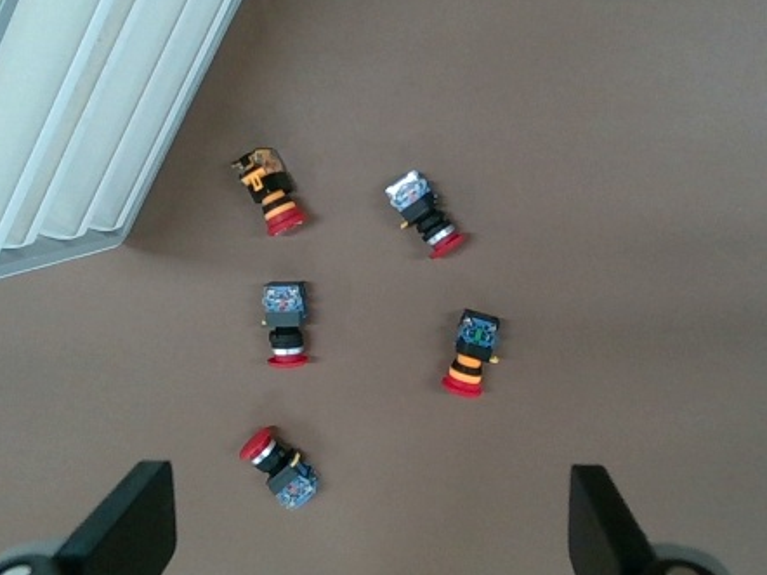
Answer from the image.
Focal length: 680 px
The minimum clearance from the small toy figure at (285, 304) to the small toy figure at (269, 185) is 4.3 centimetres.
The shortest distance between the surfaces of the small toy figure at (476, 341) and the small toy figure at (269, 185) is 16.8 centimetres.
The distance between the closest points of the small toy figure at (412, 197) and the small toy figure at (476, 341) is 5.4 centimetres.
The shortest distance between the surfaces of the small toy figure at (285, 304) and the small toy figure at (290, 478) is 6.5 centimetres.
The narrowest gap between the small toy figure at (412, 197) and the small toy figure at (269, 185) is 7.8 centimetres.
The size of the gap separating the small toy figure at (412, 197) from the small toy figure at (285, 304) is 10.4 centimetres.
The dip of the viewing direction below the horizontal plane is 78 degrees.
